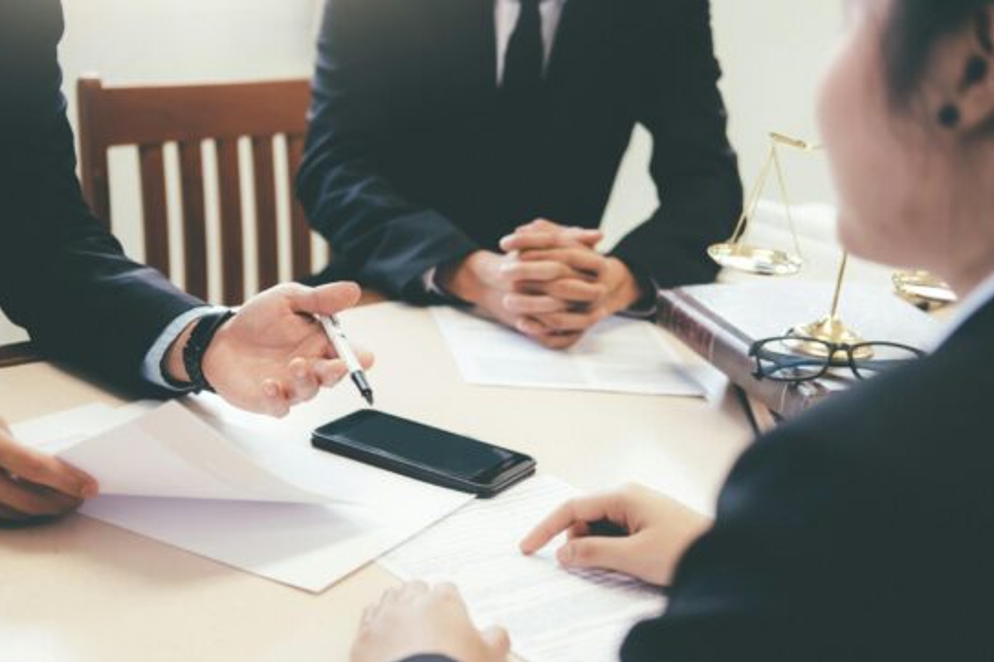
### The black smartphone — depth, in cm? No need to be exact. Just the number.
111

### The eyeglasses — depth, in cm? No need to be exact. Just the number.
120

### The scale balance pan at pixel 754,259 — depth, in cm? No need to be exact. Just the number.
135

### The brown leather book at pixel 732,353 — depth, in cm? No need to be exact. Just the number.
123

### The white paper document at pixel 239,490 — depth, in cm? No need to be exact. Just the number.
102

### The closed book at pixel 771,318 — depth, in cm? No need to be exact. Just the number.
129

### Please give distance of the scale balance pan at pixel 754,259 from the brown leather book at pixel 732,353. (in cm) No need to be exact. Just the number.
14

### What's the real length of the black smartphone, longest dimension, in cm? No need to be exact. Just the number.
14

